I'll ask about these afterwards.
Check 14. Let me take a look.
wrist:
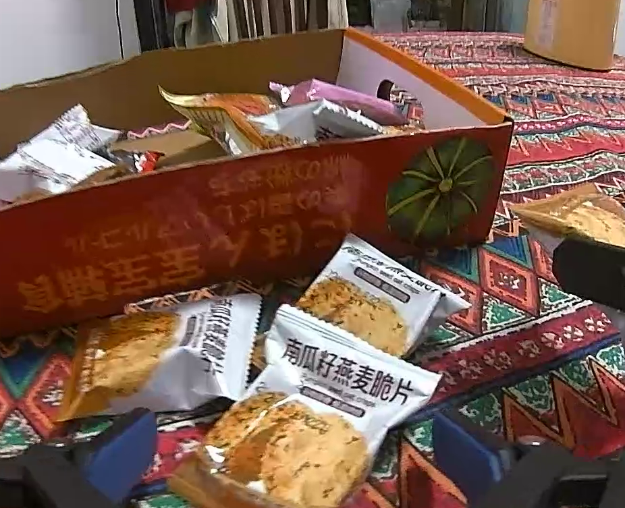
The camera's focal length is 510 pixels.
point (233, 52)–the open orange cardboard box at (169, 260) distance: 235 mm
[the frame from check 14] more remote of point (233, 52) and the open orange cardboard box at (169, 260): point (233, 52)
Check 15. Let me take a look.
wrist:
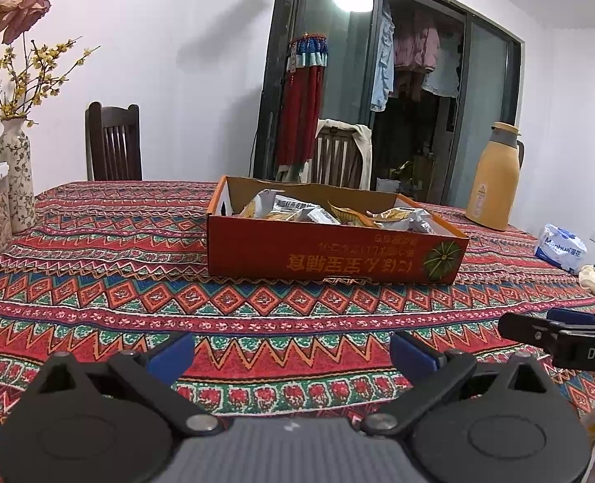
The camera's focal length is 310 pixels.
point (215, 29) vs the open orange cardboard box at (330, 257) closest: the open orange cardboard box at (330, 257)
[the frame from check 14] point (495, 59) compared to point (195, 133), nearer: point (195, 133)
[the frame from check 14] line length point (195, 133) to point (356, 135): 217 mm
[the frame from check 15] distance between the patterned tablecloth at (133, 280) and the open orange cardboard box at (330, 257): 217 mm
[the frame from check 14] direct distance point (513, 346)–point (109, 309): 180 mm
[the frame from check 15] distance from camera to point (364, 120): 2112 mm
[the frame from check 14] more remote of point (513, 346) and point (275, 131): point (275, 131)
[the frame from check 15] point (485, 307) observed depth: 335 mm
